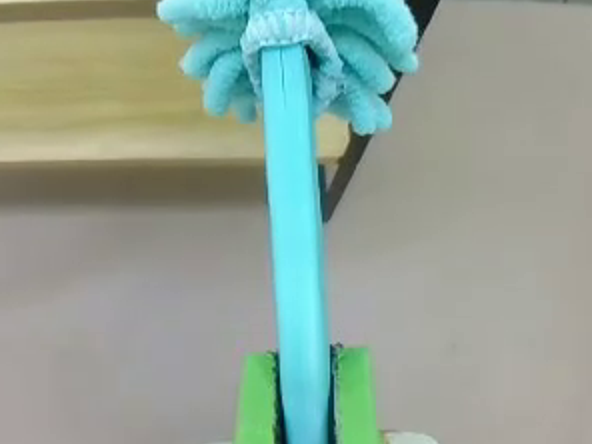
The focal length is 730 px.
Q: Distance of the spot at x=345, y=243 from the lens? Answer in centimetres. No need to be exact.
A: 57
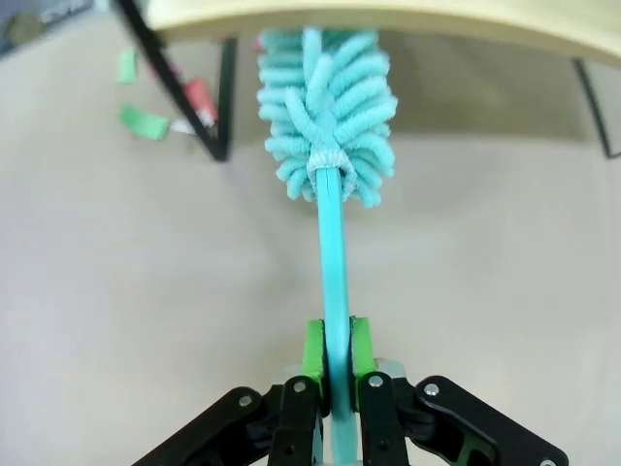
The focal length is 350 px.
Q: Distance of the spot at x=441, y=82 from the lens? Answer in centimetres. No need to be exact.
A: 29
